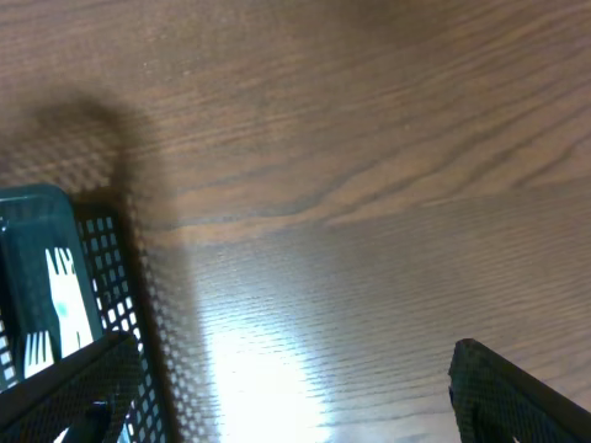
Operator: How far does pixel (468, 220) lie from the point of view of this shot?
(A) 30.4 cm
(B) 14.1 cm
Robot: A
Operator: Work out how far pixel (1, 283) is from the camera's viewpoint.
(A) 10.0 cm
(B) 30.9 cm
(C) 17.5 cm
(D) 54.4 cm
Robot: B
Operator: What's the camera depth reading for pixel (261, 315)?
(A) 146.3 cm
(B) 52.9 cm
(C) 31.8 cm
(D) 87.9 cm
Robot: C
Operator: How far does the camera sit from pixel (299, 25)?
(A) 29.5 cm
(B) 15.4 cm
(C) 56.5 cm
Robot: A
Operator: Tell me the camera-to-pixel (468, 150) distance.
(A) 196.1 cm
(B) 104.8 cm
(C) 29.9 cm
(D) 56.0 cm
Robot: C
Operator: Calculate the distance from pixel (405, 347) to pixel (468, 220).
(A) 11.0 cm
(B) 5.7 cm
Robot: A
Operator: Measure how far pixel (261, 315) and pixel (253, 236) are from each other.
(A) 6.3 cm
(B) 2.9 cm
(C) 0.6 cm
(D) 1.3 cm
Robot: A
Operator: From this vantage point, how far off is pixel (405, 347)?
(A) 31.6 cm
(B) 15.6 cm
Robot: A
